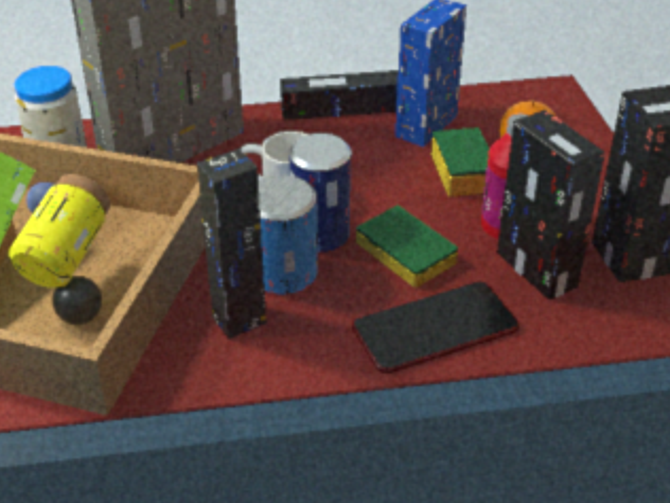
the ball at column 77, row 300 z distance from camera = 0.969 meters
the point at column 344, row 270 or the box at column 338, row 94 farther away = the box at column 338, row 94
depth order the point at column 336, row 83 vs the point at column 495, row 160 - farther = the point at column 336, row 83
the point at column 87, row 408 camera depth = 0.920 meters
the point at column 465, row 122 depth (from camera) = 1.294 meters
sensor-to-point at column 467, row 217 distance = 1.142 meters
